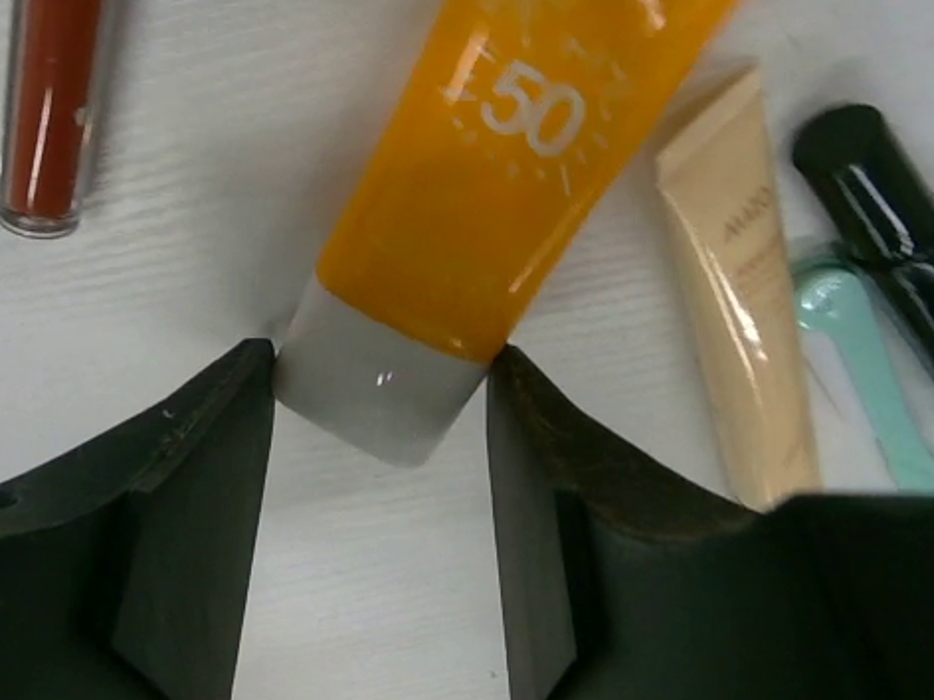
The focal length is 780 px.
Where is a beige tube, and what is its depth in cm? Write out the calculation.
Position in the image: (741, 289)
Edge pixels: (681, 298), (792, 281)
Apparent size = sqrt((792 - 681)**2 + (298 - 281)**2) = 112 px
Real size ~ 2.0 cm
Depth = focal length * real size / apparent size = 780 * 2.0 / 112 = 13.9 cm
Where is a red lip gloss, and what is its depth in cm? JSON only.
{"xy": [68, 4], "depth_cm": 10.7}
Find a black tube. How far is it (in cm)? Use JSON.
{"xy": [919, 281], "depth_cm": 13.9}
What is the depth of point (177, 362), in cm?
15.3
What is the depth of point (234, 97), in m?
0.125
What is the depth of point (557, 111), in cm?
11.1
